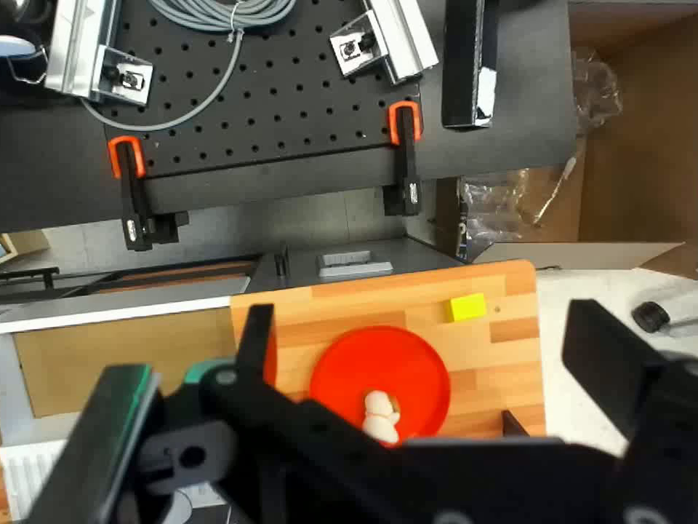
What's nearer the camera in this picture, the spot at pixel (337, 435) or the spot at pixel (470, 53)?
The spot at pixel (337, 435).
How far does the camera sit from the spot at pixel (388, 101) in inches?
20.7 in.
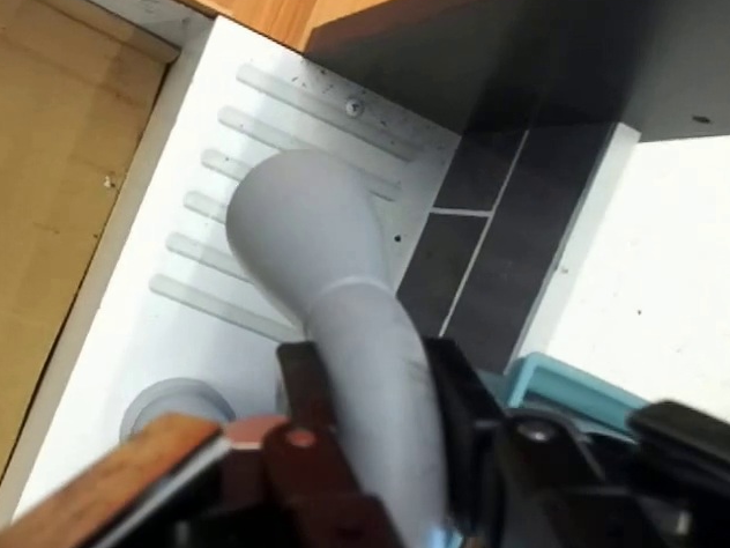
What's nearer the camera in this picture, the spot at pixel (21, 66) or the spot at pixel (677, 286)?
The spot at pixel (21, 66).
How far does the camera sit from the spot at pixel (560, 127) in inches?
12.5 in.
